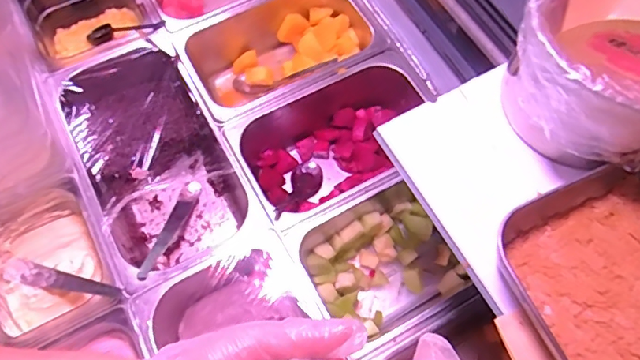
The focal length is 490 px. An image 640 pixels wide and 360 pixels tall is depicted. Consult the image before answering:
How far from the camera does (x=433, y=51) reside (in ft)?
2.198

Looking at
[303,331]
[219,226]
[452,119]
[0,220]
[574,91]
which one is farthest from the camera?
[219,226]

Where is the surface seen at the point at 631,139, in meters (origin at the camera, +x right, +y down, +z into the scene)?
(0.218, -0.028, 0.343)

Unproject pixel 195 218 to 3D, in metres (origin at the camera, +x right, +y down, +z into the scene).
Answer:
(-0.173, 0.053, 0.677)

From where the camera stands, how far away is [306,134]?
0.705m

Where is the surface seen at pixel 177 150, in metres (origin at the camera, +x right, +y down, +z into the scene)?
(-0.201, -0.042, 0.693)

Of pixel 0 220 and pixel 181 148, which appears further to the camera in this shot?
pixel 181 148

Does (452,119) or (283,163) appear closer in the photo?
(452,119)

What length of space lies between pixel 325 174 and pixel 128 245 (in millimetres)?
278

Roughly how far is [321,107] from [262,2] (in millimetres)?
181

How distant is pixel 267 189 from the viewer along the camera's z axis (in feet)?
2.257

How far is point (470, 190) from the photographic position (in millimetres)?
412

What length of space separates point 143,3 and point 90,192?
29.0 cm

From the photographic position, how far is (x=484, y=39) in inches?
21.11

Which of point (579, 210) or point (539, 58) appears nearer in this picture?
point (539, 58)

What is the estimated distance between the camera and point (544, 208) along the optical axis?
393 millimetres

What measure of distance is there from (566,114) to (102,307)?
479 mm

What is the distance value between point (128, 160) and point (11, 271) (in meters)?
0.191

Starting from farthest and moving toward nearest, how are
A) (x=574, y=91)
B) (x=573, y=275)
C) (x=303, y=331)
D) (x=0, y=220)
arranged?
(x=0, y=220) > (x=573, y=275) > (x=574, y=91) > (x=303, y=331)

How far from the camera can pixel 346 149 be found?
0.690 meters

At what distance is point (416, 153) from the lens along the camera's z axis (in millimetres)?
427

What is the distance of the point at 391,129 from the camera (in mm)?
431

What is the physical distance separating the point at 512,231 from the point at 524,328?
7.3cm
